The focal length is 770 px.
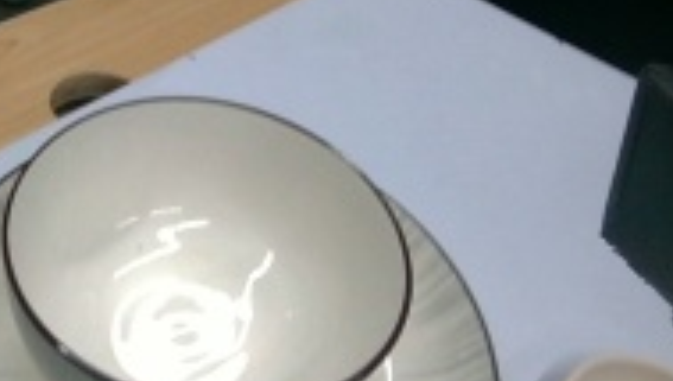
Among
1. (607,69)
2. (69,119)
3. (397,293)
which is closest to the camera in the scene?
(397,293)

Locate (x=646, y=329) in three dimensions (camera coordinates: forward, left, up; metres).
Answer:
(0.348, -0.122, -0.055)

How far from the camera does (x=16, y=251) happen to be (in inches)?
8.15

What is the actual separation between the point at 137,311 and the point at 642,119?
20.4 centimetres

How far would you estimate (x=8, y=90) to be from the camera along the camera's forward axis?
1.192 ft

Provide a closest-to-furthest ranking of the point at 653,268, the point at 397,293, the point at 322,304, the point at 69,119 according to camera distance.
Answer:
the point at 653,268
the point at 397,293
the point at 322,304
the point at 69,119

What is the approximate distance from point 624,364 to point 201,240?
0.161 metres

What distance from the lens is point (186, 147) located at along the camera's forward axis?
255 millimetres

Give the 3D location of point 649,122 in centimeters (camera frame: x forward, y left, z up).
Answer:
(9.2, -3.3, 0.8)

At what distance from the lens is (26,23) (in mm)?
406

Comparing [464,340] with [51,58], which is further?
[51,58]

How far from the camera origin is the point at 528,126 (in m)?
0.427

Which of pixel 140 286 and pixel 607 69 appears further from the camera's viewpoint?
pixel 607 69

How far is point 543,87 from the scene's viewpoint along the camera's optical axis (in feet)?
1.498

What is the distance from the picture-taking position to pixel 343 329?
0.242 m

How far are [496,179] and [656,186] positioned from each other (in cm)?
29.9

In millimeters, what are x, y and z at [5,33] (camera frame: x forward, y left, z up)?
(394, 181, 85)

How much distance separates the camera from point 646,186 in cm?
9.4

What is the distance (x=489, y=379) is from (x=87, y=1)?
31.1 cm

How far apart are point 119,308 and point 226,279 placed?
0.126 feet

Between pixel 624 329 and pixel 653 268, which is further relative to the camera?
pixel 624 329

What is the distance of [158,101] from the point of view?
24.5 cm

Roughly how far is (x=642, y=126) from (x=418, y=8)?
16.00 inches
